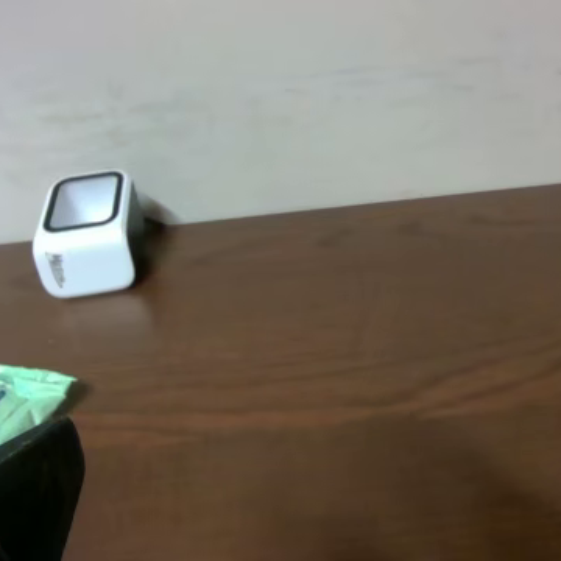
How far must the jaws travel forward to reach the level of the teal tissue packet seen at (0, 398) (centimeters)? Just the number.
19.2
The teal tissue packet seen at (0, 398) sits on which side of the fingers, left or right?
left
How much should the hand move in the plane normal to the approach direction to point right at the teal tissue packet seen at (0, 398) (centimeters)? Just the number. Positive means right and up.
(-21.7, -13.6)
